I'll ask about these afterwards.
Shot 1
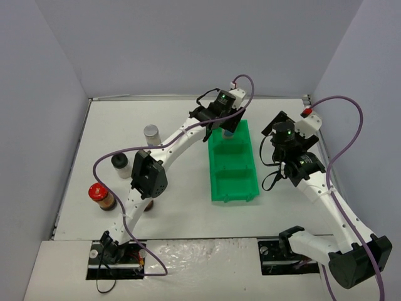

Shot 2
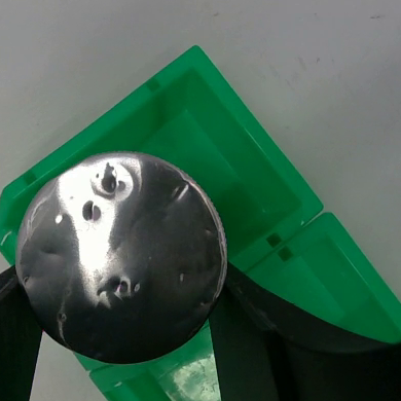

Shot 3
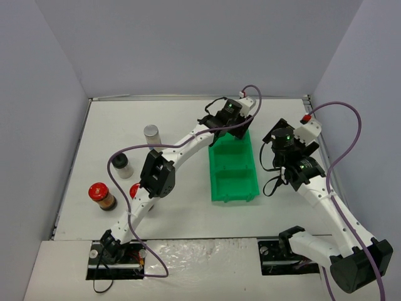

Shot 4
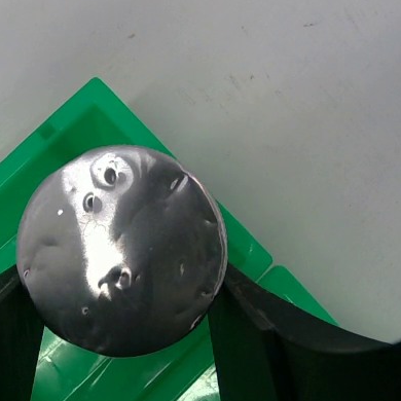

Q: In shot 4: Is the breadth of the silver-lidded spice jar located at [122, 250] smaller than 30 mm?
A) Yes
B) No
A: B)
